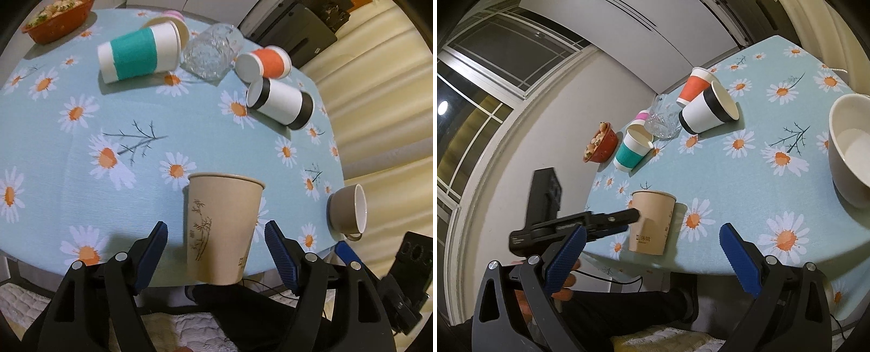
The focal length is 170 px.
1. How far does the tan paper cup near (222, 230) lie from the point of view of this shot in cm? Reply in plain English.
Roughly 11.7 cm.
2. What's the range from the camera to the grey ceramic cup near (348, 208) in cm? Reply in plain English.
Around 22.9 cm.
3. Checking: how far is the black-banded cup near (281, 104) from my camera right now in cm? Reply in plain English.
Roughly 20.8 cm from the viewpoint.
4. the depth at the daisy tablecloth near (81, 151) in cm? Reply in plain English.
The daisy tablecloth near (81, 151) sits about 12.7 cm away.
